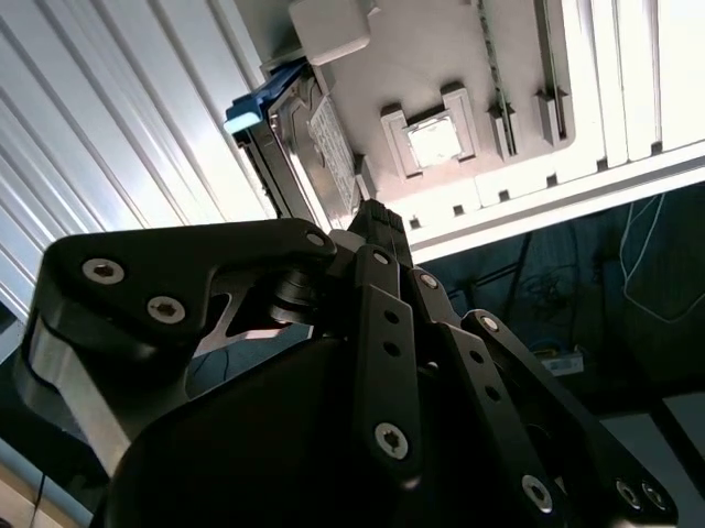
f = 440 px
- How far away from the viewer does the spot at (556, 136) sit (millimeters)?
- about 311 mm
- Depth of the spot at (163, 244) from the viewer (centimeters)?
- about 8.6 cm
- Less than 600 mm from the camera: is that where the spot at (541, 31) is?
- yes
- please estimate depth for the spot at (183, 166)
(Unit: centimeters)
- about 37.7 cm
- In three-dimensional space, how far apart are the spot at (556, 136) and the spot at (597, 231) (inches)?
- about 44.7 in
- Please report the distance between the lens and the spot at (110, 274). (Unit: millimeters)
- about 74 mm
